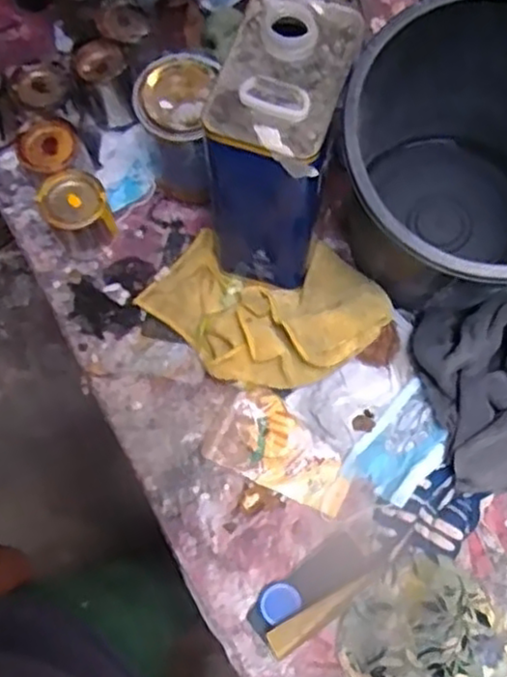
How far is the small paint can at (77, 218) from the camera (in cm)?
80.6
